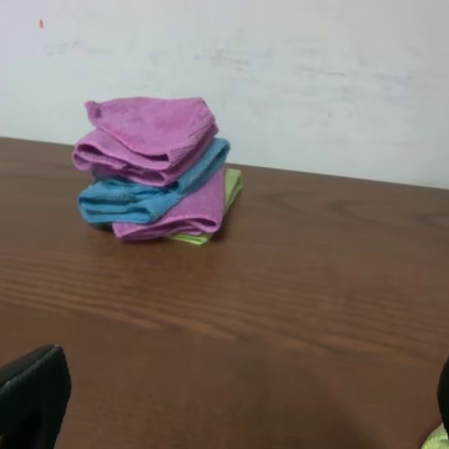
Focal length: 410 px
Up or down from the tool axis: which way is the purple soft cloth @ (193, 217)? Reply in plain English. For pointing at the purple soft cloth @ (193, 217), the required vertical shift in the end effector's frame is down.
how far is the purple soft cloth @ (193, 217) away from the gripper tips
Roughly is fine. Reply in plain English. approx 13 inches
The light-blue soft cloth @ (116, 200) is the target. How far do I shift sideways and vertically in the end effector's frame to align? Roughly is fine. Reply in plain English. Move the gripper 5 inches left and 3 inches down.
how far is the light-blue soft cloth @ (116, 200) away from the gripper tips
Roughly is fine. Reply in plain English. approx 13 inches
